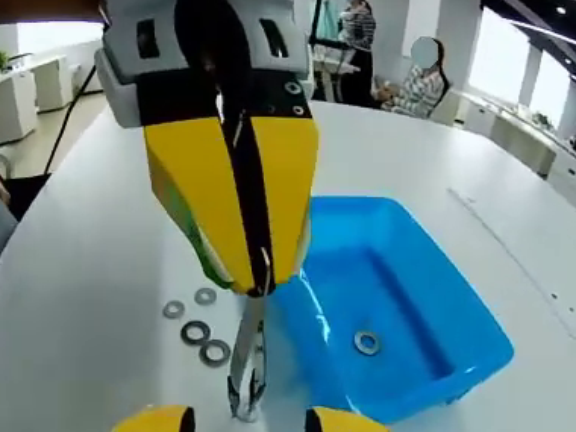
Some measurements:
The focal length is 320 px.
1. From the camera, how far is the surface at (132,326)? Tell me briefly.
Maybe 0.182 meters.
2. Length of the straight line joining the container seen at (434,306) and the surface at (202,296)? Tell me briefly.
My estimate is 0.171 meters.
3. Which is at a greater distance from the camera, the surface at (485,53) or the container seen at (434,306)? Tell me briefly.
The surface at (485,53).
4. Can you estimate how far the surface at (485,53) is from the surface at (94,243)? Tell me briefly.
I'd say 5.325 meters.
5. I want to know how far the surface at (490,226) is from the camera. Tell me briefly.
0.392 meters from the camera.
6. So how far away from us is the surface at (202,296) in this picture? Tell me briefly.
0.215 meters from the camera.
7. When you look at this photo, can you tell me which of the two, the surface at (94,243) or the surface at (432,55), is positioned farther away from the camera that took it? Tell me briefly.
The surface at (432,55) lies farther out.
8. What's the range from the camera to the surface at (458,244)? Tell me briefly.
Maybe 0.334 meters.
